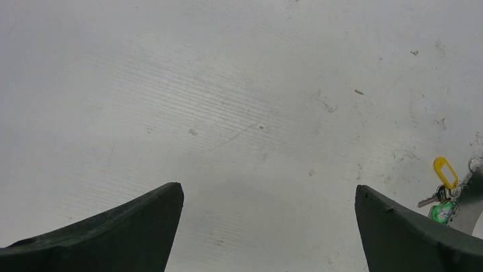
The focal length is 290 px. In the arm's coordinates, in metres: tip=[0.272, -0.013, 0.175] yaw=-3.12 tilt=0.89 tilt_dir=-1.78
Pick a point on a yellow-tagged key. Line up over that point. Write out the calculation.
Yellow-tagged key: pixel (441, 162)
Where the gripper would land: (232, 167)
Gap right in the image ≈ 0.269 m
Gap up in the image ≈ 0.003 m
Image right, in the arm's axes = (cos(yaw), sin(yaw)) = (cos(-3.12), sin(-3.12)) = (-1.000, -0.022)
Image up, in the arm's axes = (-sin(yaw), cos(yaw)) = (0.022, -1.000)
Move = gap right × image right + gap up × image up = 0.269 × (-1.000, -0.022) + 0.003 × (0.022, -1.000) = (-0.269, -0.009) m
New position = tip + move = (0.272, -0.013) + (-0.269, -0.009) = (0.003, -0.022) m
Length of the move = √((-0.269)² + (-0.009)²) = 0.269 m
Lined up to begin with (within 0.02 m)? 0.269 ≥ 0.02, so no
